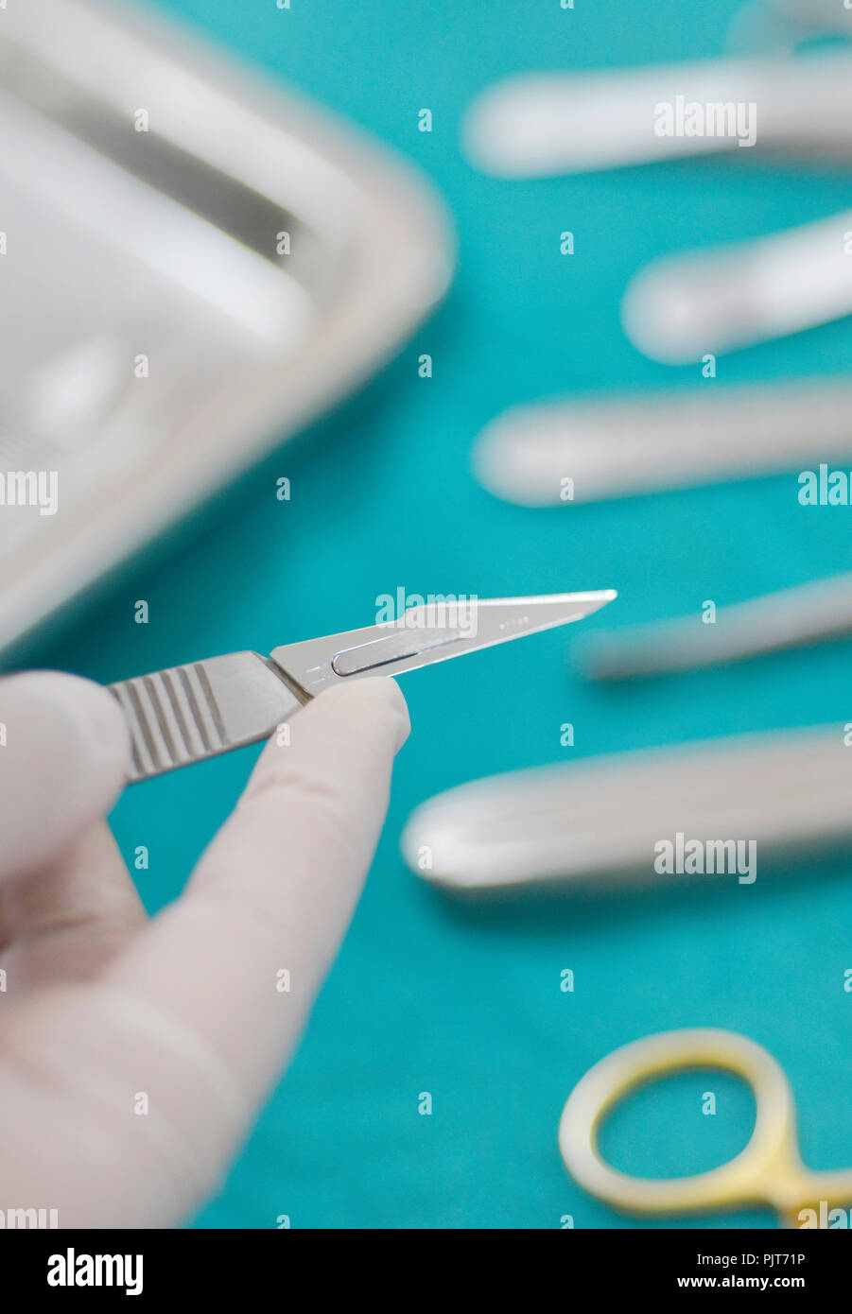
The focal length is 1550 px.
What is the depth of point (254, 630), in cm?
27.9
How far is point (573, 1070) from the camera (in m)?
0.227
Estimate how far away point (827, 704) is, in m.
0.258
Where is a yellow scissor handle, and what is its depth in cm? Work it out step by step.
Pixel: (704, 1188)
Opposite edges: (566, 1107), (851, 1175)
Span in the image = √((851 - 566)² + (1175 - 1107)²) = 293 px
Actual span ≈ 4.0 cm
Distance from the camera = focal length × actual span / span in the image = 1550 × 4.0 / 293 = 21.2 cm
